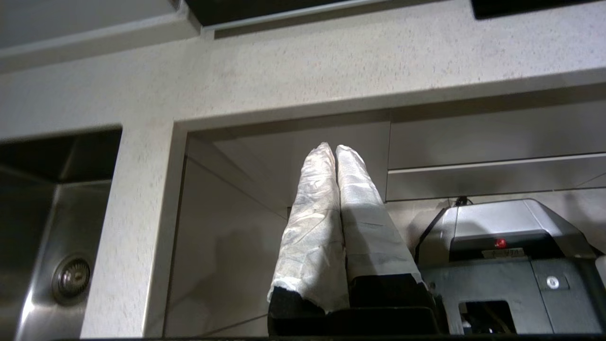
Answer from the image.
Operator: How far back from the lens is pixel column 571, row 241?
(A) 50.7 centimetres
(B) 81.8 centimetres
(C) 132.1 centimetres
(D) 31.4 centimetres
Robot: (B)
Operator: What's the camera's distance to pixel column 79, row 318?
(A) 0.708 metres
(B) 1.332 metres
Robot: (A)
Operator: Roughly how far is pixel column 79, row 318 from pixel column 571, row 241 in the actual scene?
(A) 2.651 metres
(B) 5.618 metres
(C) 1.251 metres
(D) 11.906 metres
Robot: (C)
